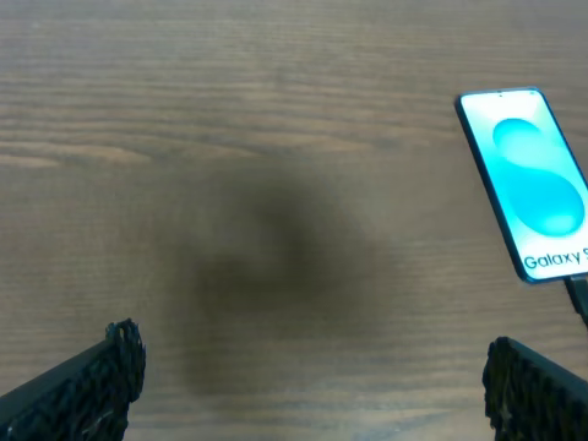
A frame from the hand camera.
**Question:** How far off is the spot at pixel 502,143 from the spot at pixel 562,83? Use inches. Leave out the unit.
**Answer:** 4

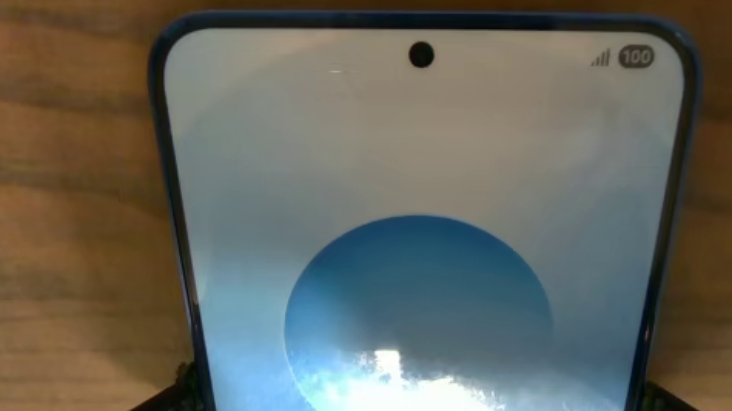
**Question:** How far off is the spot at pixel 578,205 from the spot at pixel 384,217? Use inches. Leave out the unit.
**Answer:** 1

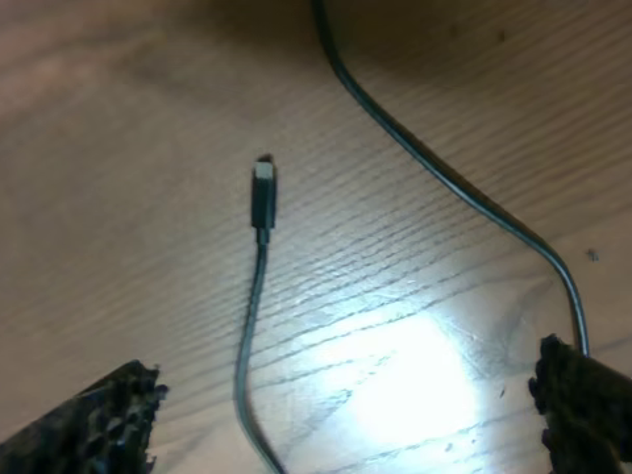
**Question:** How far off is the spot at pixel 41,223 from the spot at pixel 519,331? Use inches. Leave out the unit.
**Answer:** 9

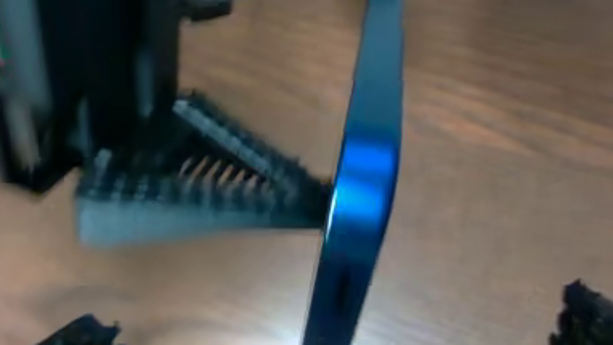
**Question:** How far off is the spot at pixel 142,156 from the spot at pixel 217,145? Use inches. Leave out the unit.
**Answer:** 1

